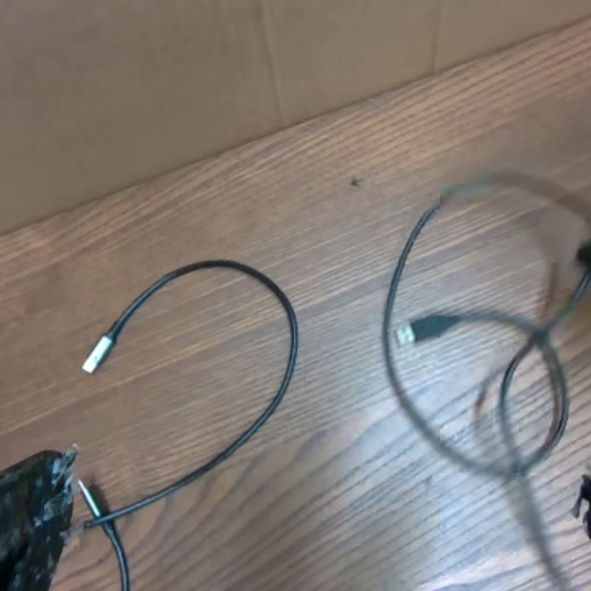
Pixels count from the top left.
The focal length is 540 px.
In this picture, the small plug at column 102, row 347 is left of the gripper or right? Left.
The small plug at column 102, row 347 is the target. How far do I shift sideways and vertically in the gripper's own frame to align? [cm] Left 18.2 centimetres, down 14.5 centimetres.
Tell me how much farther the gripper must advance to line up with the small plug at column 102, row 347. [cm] 28.2 centimetres.
